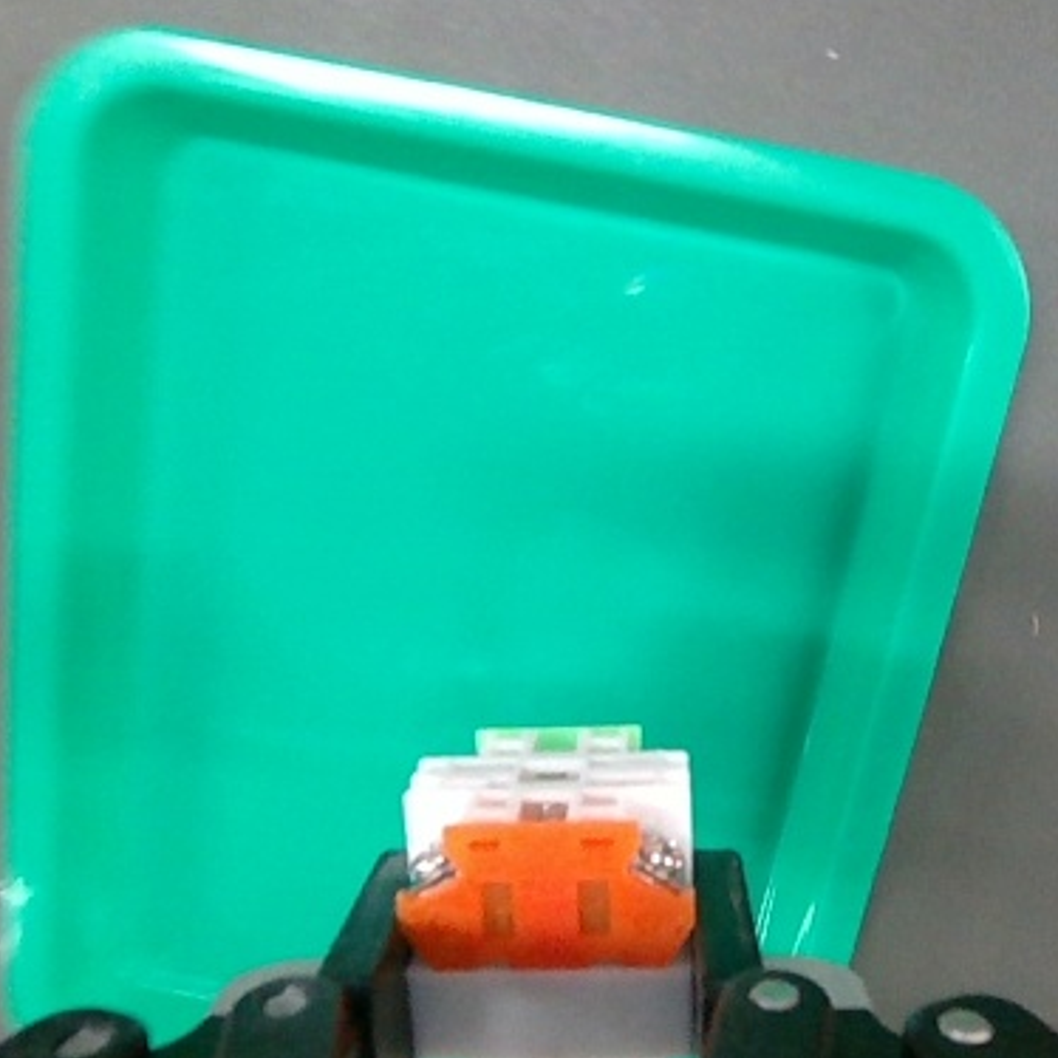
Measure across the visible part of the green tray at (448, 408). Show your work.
Physical size ≈ 26.8 cm
Opposite edges: (13, 530), (963, 559)
Size in the image = √((963 − 13)² + (559 − 530)²) = 950 px
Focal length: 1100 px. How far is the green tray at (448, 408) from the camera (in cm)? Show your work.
Depth = focal length × physical size / size in the image = 1100 × 26.8 / 950 = 31.0 cm
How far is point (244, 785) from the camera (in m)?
0.361
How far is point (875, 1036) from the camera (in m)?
0.119
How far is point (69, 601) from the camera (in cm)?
31.8
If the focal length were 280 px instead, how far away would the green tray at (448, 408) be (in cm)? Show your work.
Depth = focal length × physical size / size in the image = 280 × 26.8 / 950 = 7.9 cm
